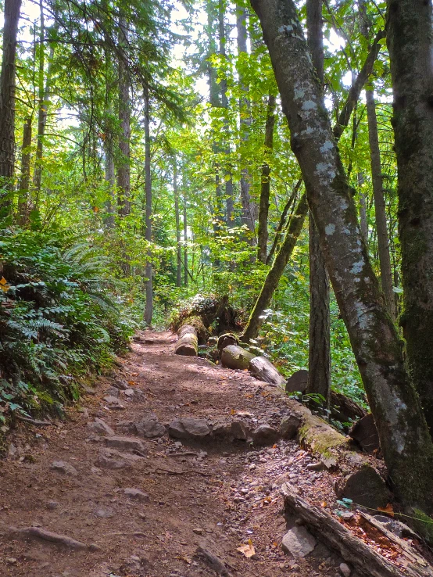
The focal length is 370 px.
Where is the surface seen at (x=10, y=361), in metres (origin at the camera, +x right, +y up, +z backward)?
(-1.84, -0.65, -3.29)

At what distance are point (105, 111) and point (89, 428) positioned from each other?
567 centimetres

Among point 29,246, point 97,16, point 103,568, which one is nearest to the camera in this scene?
point 103,568

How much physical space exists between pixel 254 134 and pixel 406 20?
6893 mm

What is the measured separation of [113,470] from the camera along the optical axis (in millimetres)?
3055

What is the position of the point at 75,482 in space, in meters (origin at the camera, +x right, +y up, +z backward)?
(-1.03, -1.41, -2.68)

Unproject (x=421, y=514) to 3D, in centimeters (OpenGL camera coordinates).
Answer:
(137, -151, -246)

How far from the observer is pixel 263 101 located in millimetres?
9891

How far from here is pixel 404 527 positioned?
2416 millimetres

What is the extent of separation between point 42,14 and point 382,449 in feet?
29.8

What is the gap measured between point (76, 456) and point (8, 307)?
1626 millimetres

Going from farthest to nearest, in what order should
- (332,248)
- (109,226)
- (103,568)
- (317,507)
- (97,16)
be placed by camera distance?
(109,226) > (97,16) > (332,248) > (317,507) > (103,568)

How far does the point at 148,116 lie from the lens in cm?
713

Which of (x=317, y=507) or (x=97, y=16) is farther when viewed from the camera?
(x=97, y=16)

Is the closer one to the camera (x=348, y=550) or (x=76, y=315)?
(x=348, y=550)

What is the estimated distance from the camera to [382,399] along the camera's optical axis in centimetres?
269

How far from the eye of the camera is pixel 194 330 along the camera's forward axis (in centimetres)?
1095

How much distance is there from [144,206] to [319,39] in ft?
44.5

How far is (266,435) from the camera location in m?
4.09

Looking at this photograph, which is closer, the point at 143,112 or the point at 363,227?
the point at 143,112

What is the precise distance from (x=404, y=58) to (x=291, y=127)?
1.20 m

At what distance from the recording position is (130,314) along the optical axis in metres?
10.5

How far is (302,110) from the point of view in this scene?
3141 millimetres
